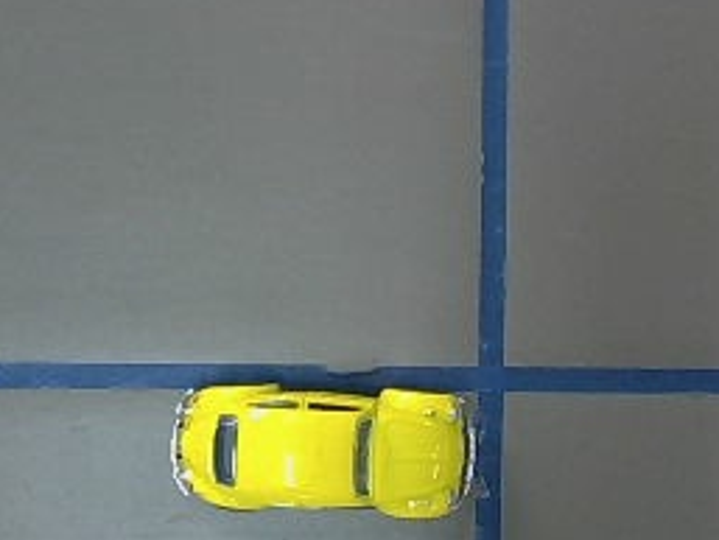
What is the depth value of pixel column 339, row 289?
Looks like 0.503m.
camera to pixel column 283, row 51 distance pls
0.504m from the camera.
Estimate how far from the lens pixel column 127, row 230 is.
0.506m from the camera.
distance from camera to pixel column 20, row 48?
Maybe 0.508m.
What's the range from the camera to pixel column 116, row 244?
0.506m or so.
